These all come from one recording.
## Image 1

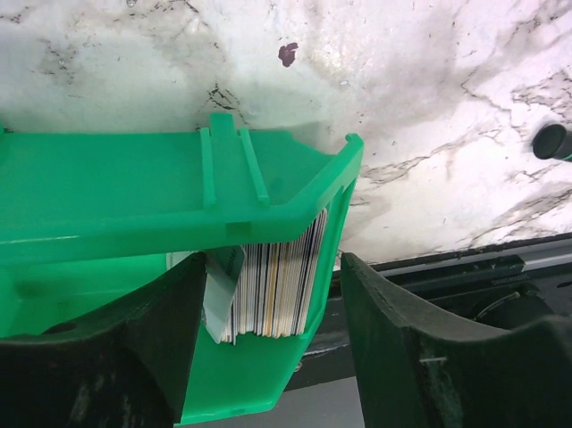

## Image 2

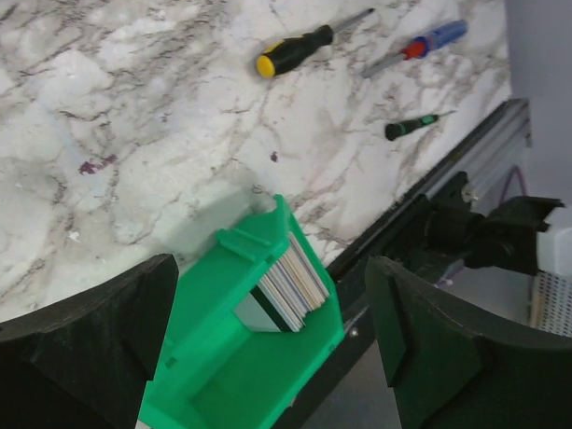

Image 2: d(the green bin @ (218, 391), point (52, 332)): 28 centimetres
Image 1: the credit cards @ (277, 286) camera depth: 16 centimetres
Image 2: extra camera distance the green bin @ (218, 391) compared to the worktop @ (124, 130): 7 centimetres
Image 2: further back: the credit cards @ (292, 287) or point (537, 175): point (537, 175)
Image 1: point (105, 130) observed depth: 15 centimetres
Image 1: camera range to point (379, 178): 20 centimetres
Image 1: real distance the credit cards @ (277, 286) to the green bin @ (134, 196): 8 centimetres
